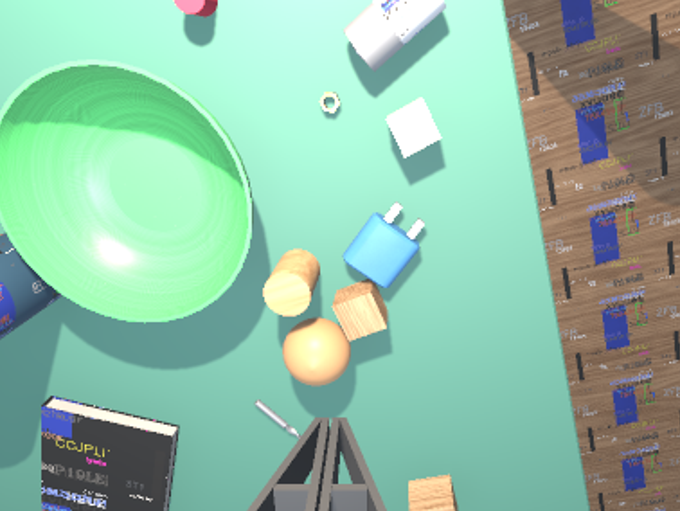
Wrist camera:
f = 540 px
line length the ball at pixel (x=317, y=351) to the cylinder at pixel (x=292, y=283) (millimetres) = 60
the block at pixel (x=360, y=310) depth from viewpoint (millimetres) = 426
the nut at pixel (x=322, y=101) distance from viewpoint (millimetres) = 404
estimated 3D distance, the nut at pixel (x=322, y=101) to the block at pixel (x=360, y=310) (millimetres) = 157
